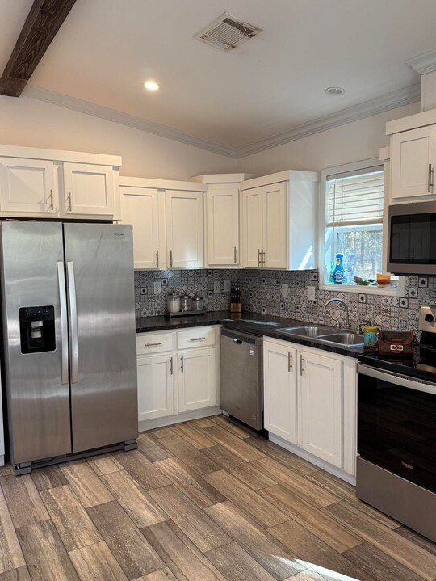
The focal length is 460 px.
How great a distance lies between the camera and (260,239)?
4.07 meters

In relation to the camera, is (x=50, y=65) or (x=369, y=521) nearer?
(x=369, y=521)

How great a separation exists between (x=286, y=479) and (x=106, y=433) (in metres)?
1.38

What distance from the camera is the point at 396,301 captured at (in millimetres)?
3165

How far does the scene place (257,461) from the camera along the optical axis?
3333mm

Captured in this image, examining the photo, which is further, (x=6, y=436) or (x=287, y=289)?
(x=287, y=289)

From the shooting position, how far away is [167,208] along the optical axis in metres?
4.16

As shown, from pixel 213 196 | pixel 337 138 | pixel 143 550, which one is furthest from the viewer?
pixel 213 196

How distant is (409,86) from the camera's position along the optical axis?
2988 millimetres

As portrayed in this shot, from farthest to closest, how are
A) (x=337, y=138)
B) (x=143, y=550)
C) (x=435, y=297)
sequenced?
(x=337, y=138) > (x=435, y=297) > (x=143, y=550)

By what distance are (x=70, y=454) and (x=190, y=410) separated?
3.64 ft

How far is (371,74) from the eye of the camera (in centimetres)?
293

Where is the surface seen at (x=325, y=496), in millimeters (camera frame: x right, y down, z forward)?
(670, 1280, 2846)

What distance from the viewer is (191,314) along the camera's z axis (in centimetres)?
441

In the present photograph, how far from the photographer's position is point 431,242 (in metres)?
2.51

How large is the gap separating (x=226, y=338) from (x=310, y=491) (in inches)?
59.0

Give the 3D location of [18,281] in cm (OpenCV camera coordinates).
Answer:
(-135, -6, 309)

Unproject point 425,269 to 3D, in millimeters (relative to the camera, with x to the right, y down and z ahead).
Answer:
(1147, -117, 2525)

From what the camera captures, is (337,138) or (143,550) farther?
(337,138)

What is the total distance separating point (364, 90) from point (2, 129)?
9.17ft

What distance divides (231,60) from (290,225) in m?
1.34

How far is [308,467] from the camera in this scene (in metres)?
3.23

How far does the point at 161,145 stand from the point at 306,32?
217 cm
